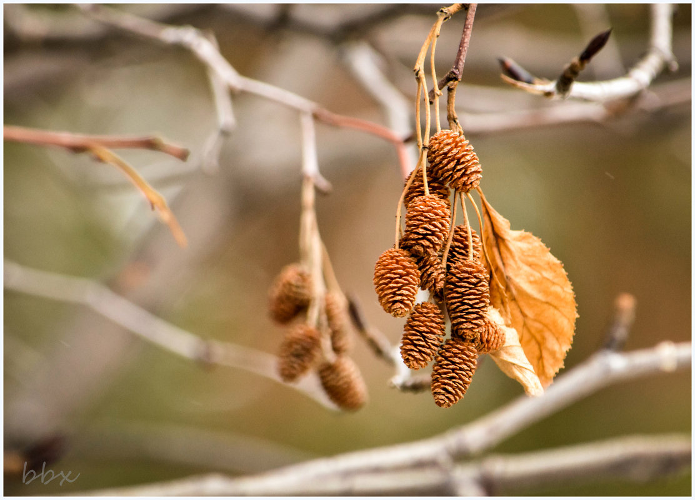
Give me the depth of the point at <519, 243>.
Approximately 13.8 centimeters.
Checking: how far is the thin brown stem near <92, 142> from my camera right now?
Roughly 16.4 centimeters.
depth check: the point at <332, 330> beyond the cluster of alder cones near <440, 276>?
yes
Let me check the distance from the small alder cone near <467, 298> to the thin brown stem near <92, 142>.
Just about 9.0 centimeters.
